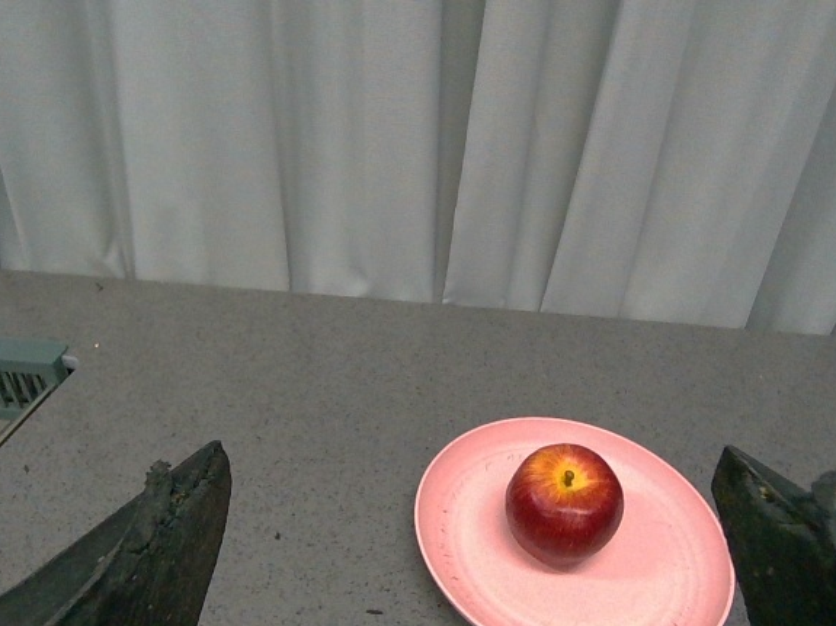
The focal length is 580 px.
Prompt: For the fingertips to meet the plate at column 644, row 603, what sideways, vertical and forward/back shift is required?
A. 15 centimetres to the right, then 27 centimetres up, then 17 centimetres forward B. 15 centimetres to the left, then 27 centimetres down, then 17 centimetres forward C. 15 centimetres to the right, then 27 centimetres down, then 17 centimetres forward D. 15 centimetres to the left, then 27 centimetres up, then 17 centimetres forward
Response: C. 15 centimetres to the right, then 27 centimetres down, then 17 centimetres forward

Prompt: The apple, left or right of the fingertips, and how much?
A. 9 centimetres to the right B. 9 centimetres to the left
Response: A. 9 centimetres to the right

Prompt: How far away from the viewer does the apple sit?
A. 19 centimetres B. 38 centimetres
Response: B. 38 centimetres

